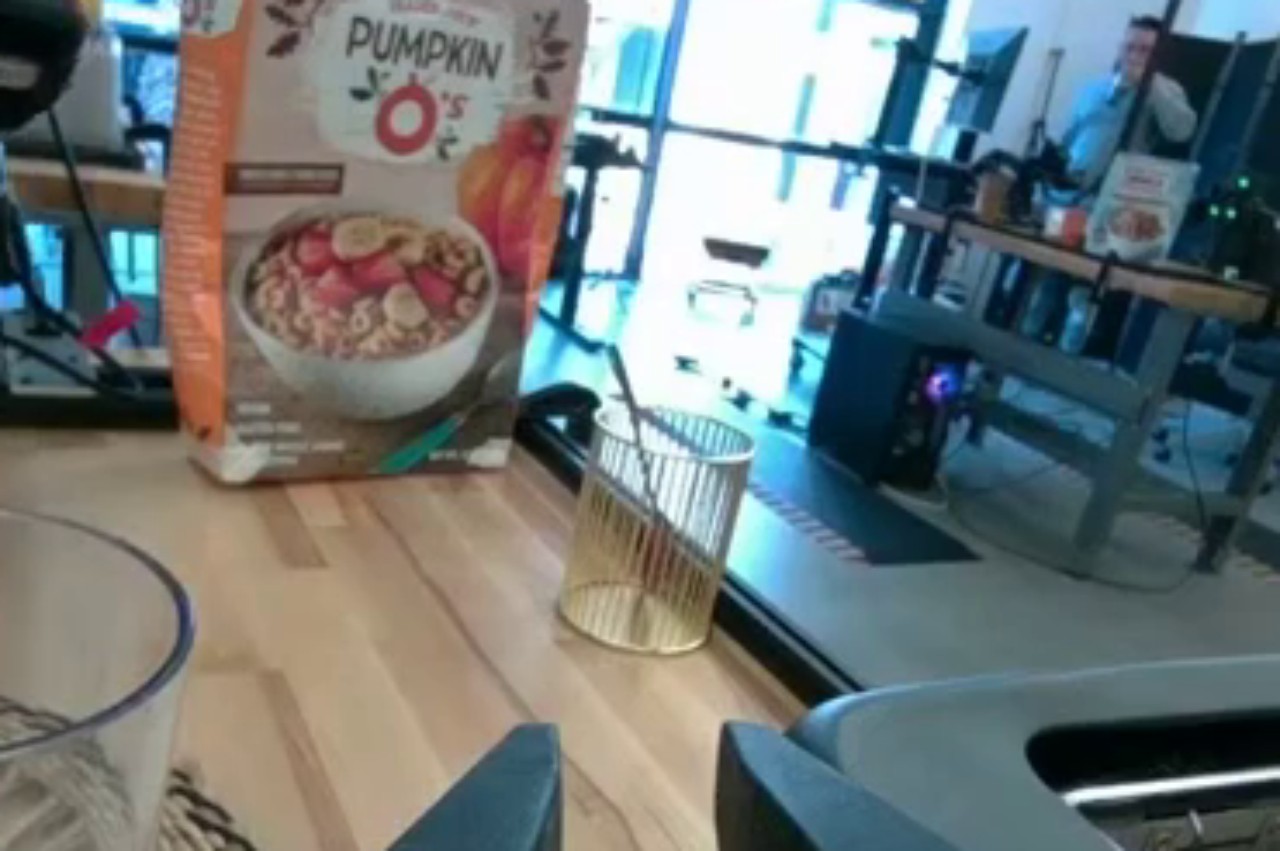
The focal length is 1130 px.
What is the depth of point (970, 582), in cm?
296.6
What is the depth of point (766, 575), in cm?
278.6
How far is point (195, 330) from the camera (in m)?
0.608
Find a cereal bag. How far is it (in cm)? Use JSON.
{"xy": [371, 216], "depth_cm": 62.2}
